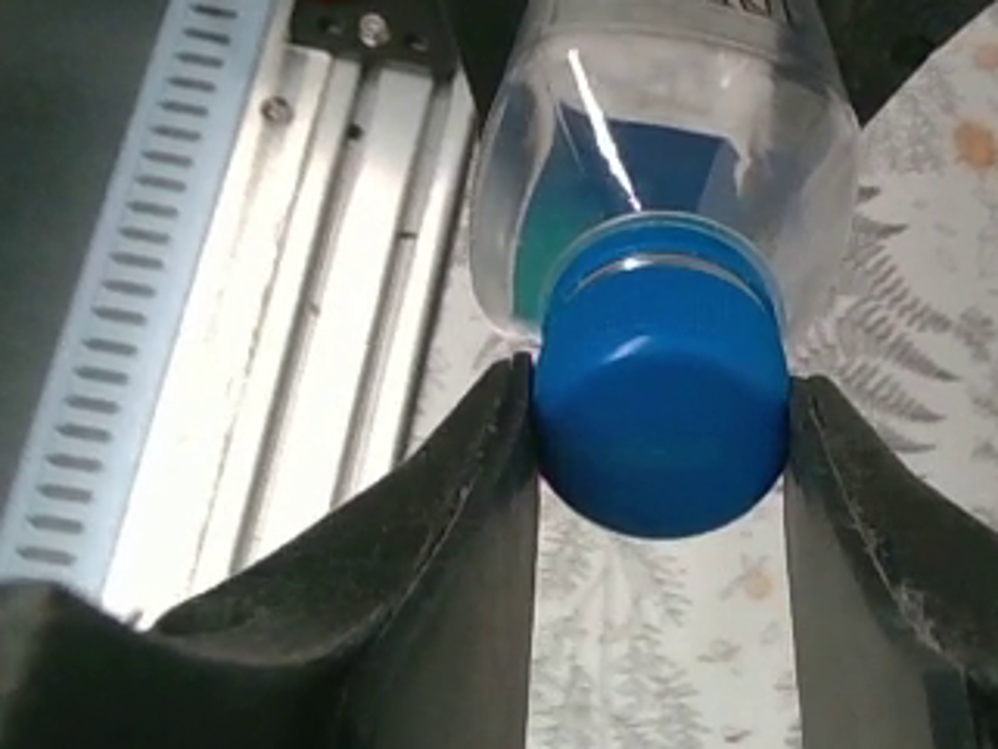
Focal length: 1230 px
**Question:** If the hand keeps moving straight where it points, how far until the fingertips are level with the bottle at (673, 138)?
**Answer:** 4.2 cm.

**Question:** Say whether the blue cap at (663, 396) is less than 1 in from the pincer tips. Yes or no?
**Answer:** Yes.

